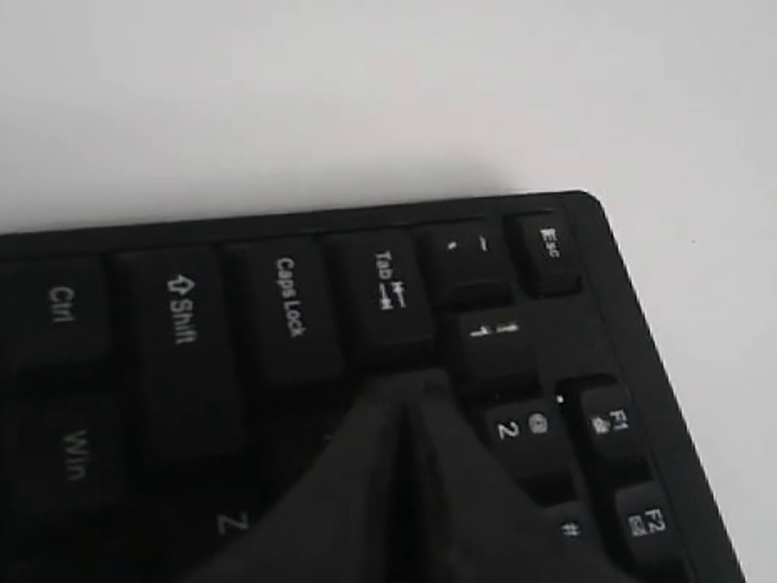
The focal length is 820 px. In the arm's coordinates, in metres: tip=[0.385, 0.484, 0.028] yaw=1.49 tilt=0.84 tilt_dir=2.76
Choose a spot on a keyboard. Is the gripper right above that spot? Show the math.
Keyboard: at (101, 401)
Where the gripper would land: (328, 524)
Error right in the image ≈ -0.042 m
Error up in the image ≈ 0.015 m
Image right, in the arm's axes = (cos(yaw), sin(yaw)) = (cos(1.49), sin(1.49)) = (0.081, 0.997)
Image up, in the arm's axes = (-sin(yaw), cos(yaw)) = (-0.997, 0.081)
Move = error right × image right + error up × image up = -0.042 × (0.081, 0.997) + 0.015 × (-0.997, 0.081) = (-0.018, -0.041) m
Target = tip + move = (0.385, 0.484) + (-0.018, -0.041) = (0.367, 0.443) m
Distance to move = √((-0.018)² + (-0.041)²) = 0.045 m
Lined up (within 0.02 m)? 0.045 ≥ 0.02, so no
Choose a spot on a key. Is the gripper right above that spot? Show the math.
Key: at (179, 328)
Where the gripper would land: (328, 524)
Error right in the image ≈ -0.032 m
Error up in the image ≈ 0.027 m
Image right, in the arm's axes = (cos(yaw), sin(yaw)) = (cos(1.49), sin(1.49)) = (0.081, 0.997)
Image up, in the arm's axes = (-sin(yaw), cos(yaw)) = (-0.997, 0.081)
Move = error right × image right + error up × image up = -0.032 × (0.081, 0.997) + 0.027 × (-0.997, 0.081) = (-0.030, -0.030) m
Target = tip + move = (0.385, 0.484) + (-0.030, -0.030) = (0.355, 0.454) m
Distance to move = √((-0.030)² + (-0.030)²) = 0.042 m
Lined up (within 0.02 m)? 0.042 ≥ 0.02, so no
